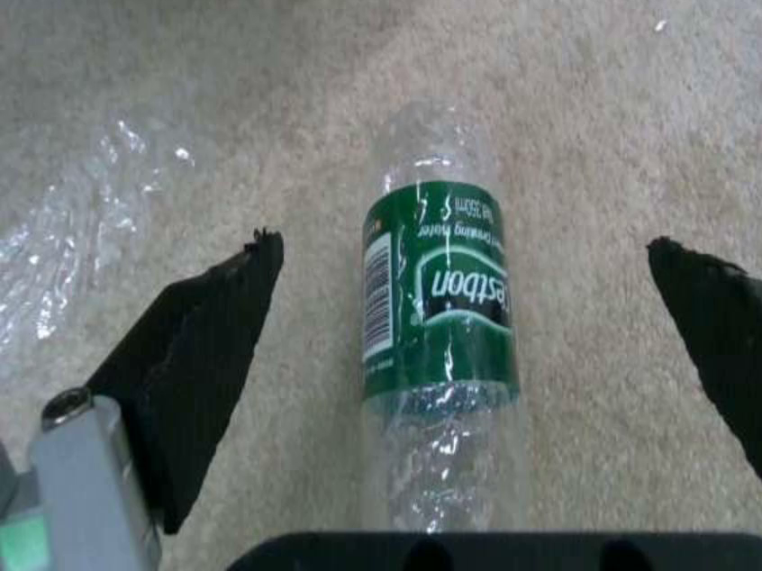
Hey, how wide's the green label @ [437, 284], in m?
0.051 metres

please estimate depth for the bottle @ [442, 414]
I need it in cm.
13.3 centimetres

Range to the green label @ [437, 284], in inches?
5.6 inches

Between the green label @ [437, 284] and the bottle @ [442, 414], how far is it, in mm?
30 millimetres

